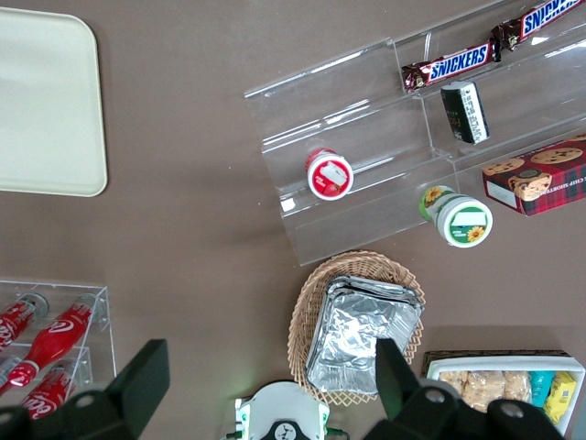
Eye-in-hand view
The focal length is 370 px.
How far does the camera sit from the surface at <392, 380>, in centimetres? Answer in JSON.
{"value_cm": 11.6}
How far off is the surface at <145, 362> from the surface at <178, 321>, in centimetres? Answer in JSON.
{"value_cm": 57.2}
the surface at <145, 362> vs the surface at <178, 321>, which is further away
Answer in JSON.
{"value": "surface at <178, 321>"}
Estimate depth: the surface at <377, 177>. (in centimetres) Answer in JSON.
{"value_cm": 58.0}
what is distance of the surface at <267, 208> to the camera
(in centimetres) Answer in JSON.
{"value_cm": 59.7}
i need the depth for the surface at <479, 346>
(in centimetres) Answer in JSON.
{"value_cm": 70.0}
